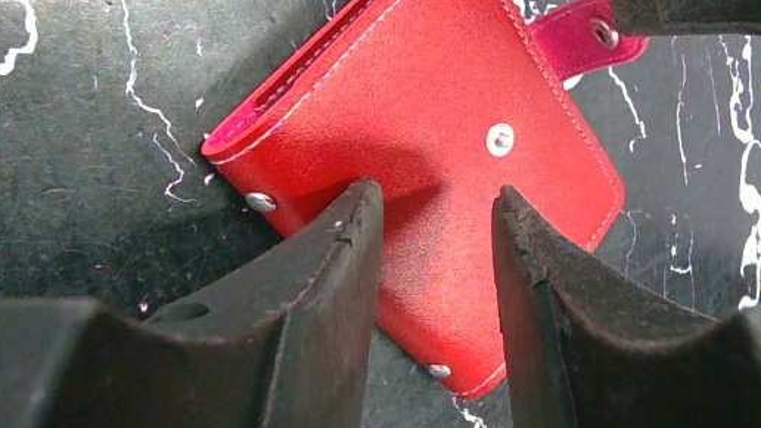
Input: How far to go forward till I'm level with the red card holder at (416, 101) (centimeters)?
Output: That'd be 1.8 cm.
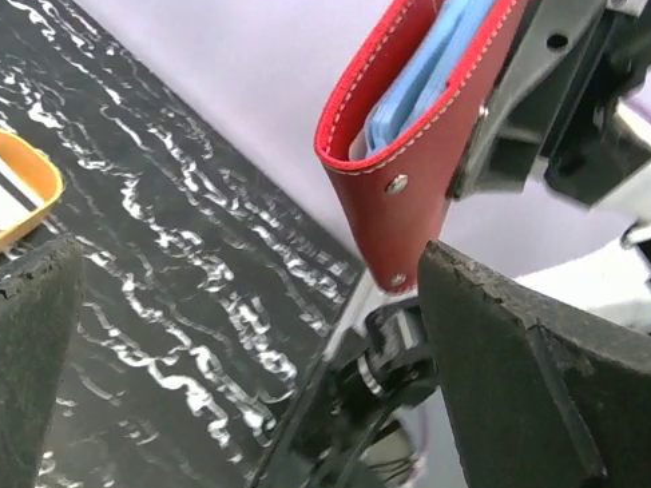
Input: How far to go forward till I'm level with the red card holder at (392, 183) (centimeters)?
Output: That'd be 1.3 cm.
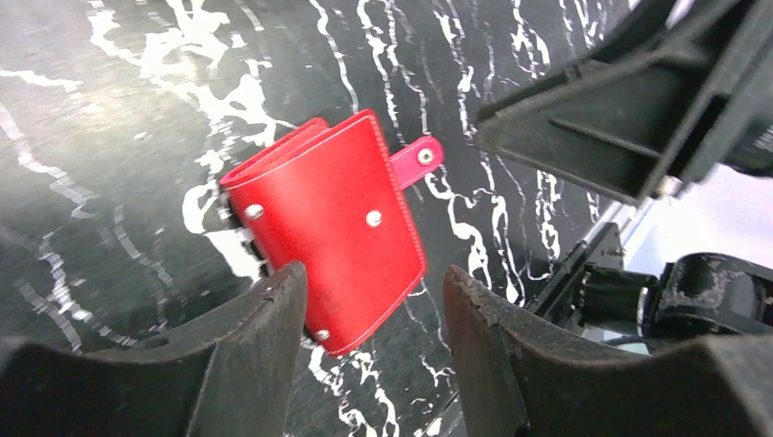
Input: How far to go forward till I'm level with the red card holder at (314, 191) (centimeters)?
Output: That'd be 4.5 cm.
